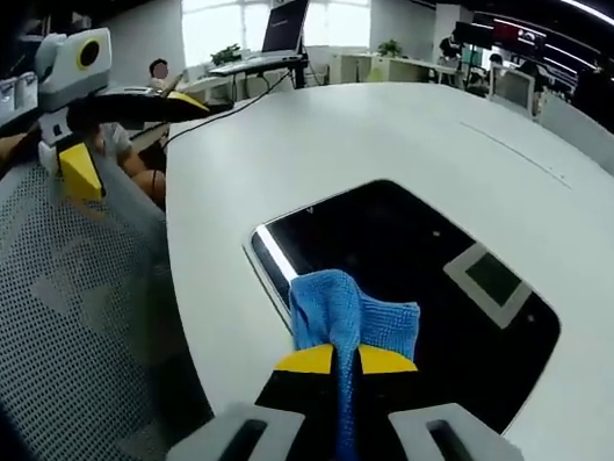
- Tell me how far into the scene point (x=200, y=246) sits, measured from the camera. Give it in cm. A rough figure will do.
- about 20 cm
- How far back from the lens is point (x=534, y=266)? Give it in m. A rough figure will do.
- about 0.15 m
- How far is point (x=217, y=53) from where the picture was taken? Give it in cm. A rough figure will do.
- about 223 cm
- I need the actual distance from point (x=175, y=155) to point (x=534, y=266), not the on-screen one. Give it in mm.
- about 521 mm
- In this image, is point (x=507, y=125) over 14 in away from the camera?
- yes
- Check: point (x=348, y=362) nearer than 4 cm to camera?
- no
